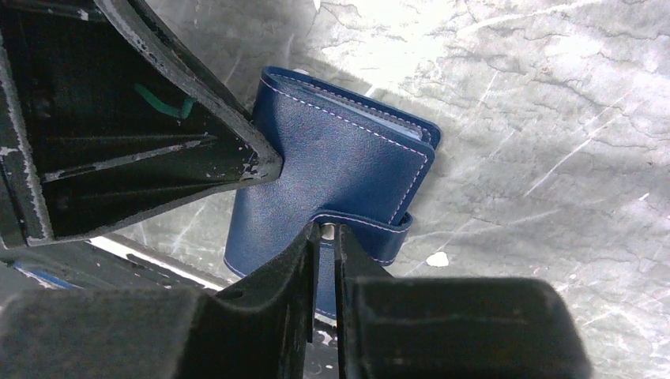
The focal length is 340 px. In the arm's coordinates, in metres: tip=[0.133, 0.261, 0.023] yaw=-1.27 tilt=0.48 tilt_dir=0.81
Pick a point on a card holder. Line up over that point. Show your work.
Card holder: at (355, 146)
Where the gripper would land: (340, 207)
Error right in the picture ≈ 0.011 m
Error up in the picture ≈ 0.039 m
Picture right, in the arm's axes = (cos(yaw), sin(yaw)) = (cos(-1.27), sin(-1.27)) = (0.296, -0.955)
Picture up, in the arm's axes = (-sin(yaw), cos(yaw)) = (0.955, 0.296)
Move = error right · picture right + error up · picture up = 0.011 · (0.296, -0.955) + 0.039 · (0.955, 0.296) = (0.041, 0.001) m
New position = tip + move = (0.133, 0.261) + (0.041, 0.001) = (0.174, 0.262) m
Distance to move = √(0.041² + 0.001²) = 0.041 m
Lined up to begin with (within 0.02 m)? 0.041 ≥ 0.02, so no
